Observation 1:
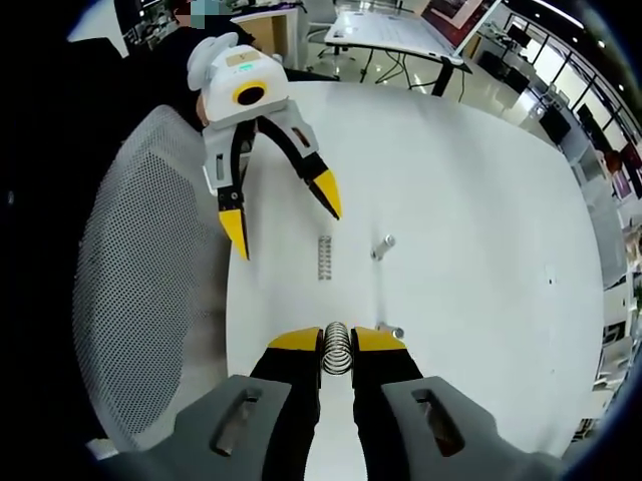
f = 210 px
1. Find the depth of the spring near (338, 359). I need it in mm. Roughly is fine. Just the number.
100
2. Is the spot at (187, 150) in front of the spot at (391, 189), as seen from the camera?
Yes.
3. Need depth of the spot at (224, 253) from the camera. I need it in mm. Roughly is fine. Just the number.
279
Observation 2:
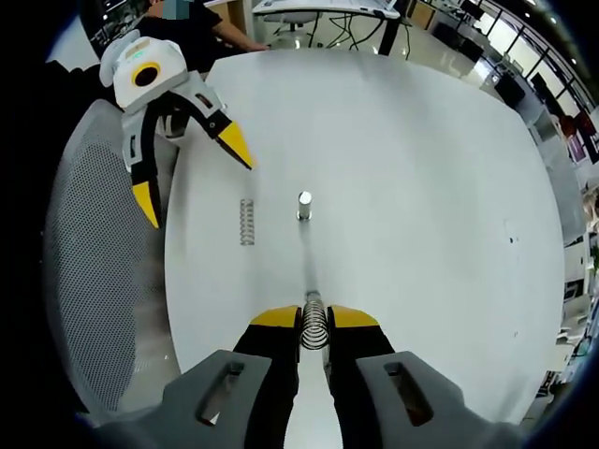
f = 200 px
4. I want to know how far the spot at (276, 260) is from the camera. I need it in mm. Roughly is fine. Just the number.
214
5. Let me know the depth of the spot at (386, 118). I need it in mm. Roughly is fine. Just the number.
277
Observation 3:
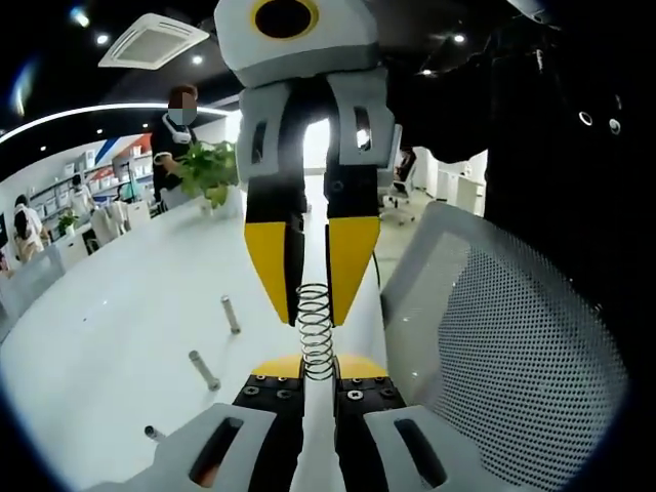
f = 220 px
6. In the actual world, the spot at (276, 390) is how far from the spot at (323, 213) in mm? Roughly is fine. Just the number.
711
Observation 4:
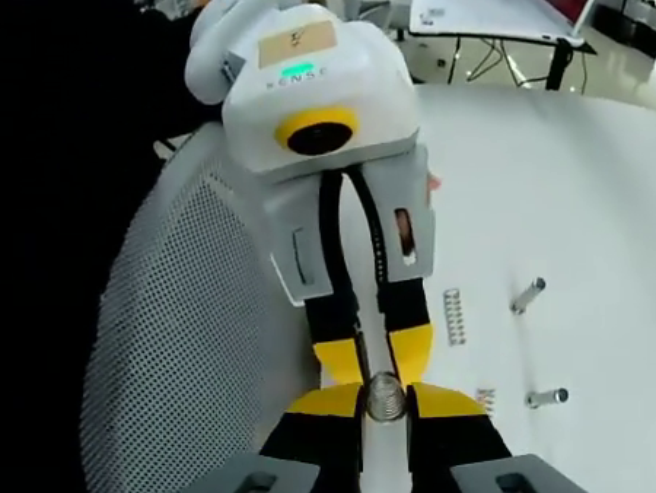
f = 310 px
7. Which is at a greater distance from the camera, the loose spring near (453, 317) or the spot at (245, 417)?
loose spring near (453, 317)
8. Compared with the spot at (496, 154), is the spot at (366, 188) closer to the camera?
Yes.
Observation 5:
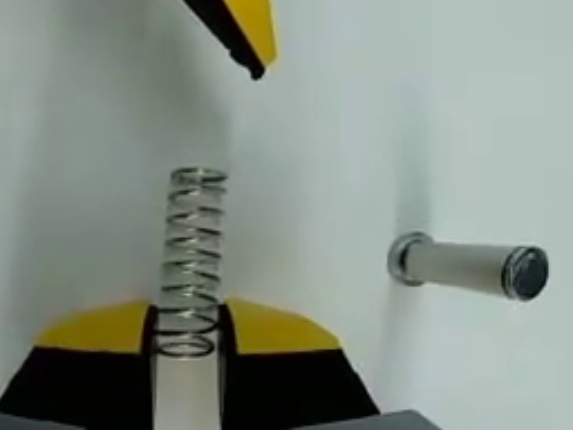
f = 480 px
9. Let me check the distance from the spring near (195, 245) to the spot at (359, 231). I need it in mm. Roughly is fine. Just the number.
49
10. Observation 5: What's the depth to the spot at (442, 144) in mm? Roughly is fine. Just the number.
153
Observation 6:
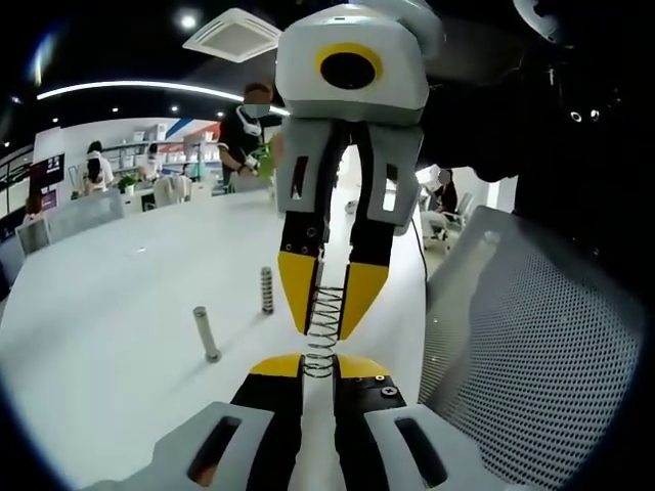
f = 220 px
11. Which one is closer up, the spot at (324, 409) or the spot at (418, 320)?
spot at (324, 409)
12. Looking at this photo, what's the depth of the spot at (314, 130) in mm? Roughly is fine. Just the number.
113
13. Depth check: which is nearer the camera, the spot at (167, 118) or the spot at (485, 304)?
spot at (485, 304)
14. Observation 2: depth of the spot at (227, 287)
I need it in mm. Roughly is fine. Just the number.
203
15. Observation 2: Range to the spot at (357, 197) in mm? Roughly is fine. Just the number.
237
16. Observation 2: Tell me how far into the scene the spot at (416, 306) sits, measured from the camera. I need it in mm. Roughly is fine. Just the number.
203
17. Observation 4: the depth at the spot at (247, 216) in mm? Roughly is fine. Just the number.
278
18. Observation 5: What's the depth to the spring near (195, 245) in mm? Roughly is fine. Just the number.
131
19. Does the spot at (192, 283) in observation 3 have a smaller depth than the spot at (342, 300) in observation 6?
No.
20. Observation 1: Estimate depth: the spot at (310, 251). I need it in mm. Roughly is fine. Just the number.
263
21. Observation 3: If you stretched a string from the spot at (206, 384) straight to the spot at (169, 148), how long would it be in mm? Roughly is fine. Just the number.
1514
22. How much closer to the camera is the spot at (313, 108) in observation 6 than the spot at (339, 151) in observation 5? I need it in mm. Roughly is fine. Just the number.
44
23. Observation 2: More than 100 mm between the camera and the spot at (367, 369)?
No.
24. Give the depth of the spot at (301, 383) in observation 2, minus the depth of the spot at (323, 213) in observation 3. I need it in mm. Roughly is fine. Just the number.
-577
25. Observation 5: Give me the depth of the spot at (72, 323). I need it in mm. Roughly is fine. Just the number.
94
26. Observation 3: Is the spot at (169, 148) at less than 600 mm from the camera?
No.
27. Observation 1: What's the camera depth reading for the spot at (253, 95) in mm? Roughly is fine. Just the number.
134
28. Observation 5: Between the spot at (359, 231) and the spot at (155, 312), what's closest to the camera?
spot at (155, 312)
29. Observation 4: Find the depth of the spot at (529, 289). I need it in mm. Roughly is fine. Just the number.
212
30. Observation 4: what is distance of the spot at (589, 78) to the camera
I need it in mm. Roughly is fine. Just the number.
1666
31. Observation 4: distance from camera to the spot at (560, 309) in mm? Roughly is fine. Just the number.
238
